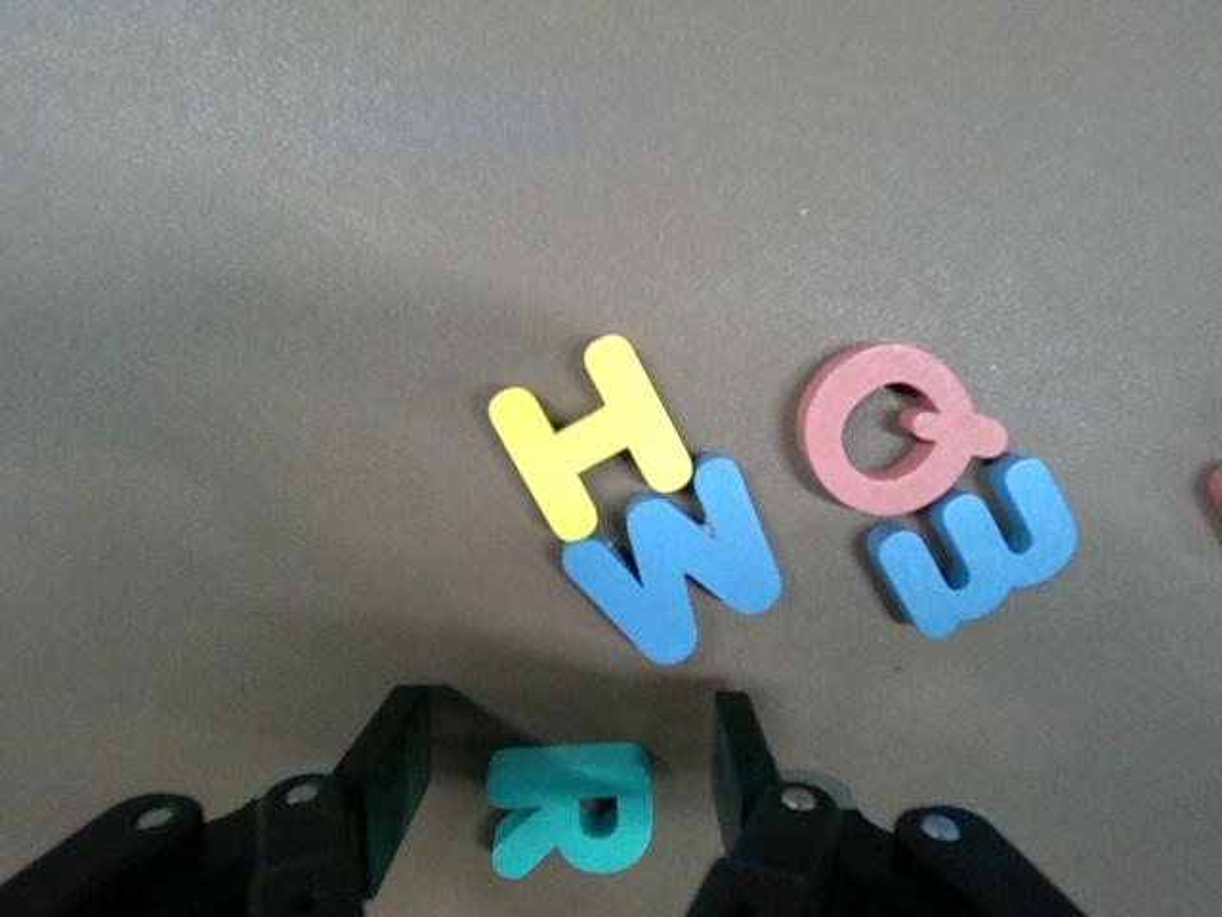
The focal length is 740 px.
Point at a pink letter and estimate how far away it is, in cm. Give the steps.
Pixel: (957, 434)
Edges: (840, 353), (941, 495)
Size in pixels = sqrt((941 - 840)**2 + (495 - 353)**2) = 174 px
True size ~ 3.4 cm
Distance = focal length * true size / size in pixels = 740 * 3.4 / 174 = 14.5 cm
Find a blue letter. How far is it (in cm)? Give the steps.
Pixel: (722, 553)
Edges: (607, 615), (757, 519)
Size in pixels = sqrt((757 - 607)**2 + (615 - 519)**2) = 178 px
True size ~ 3.4 cm
Distance = focal length * true size / size in pixels = 740 * 3.4 / 178 = 14.1 cm
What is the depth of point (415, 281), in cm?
14.0
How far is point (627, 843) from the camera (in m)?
0.150
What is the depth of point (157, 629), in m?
0.150
